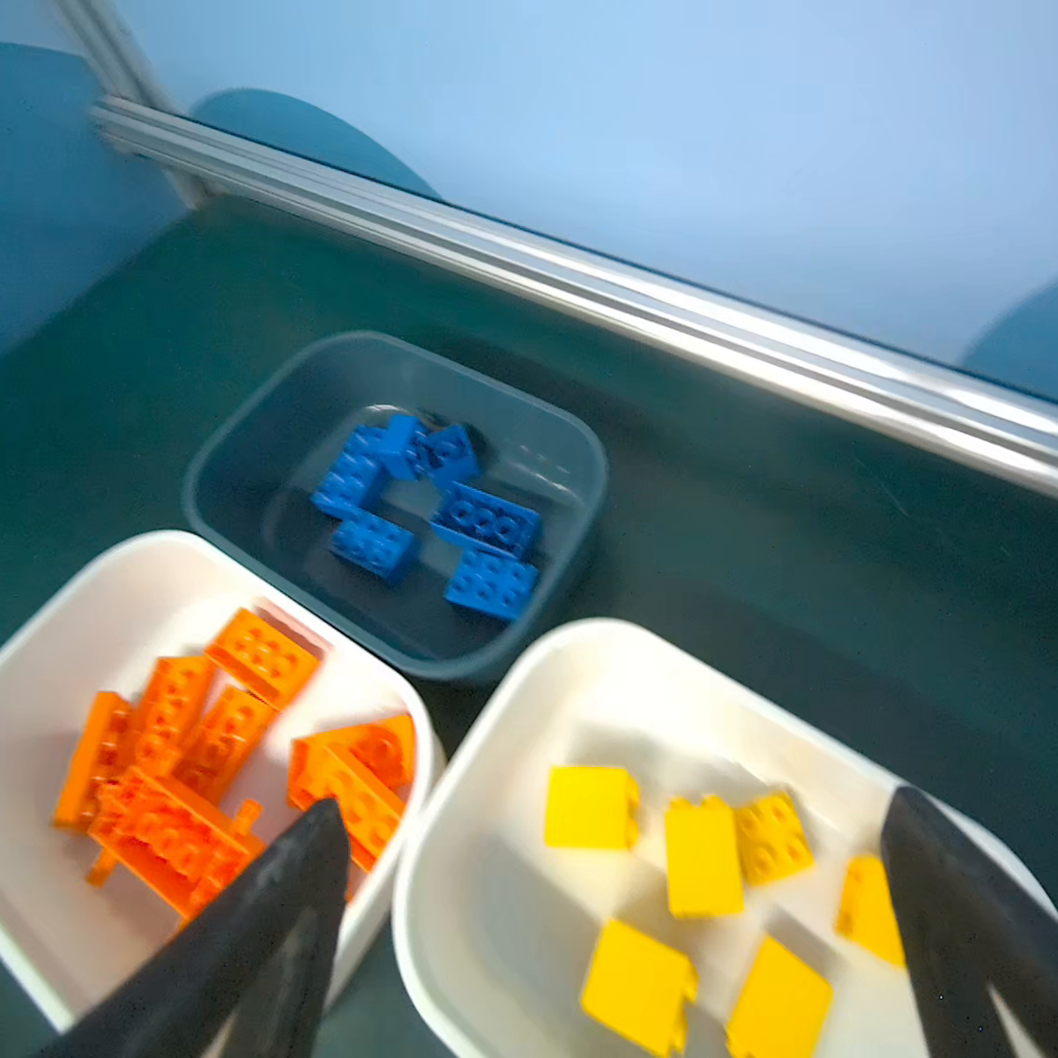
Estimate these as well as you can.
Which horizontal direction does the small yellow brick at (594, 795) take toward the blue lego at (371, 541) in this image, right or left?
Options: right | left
left
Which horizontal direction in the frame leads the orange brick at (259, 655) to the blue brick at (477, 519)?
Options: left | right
right
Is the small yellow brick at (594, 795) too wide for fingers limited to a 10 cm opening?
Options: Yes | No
No
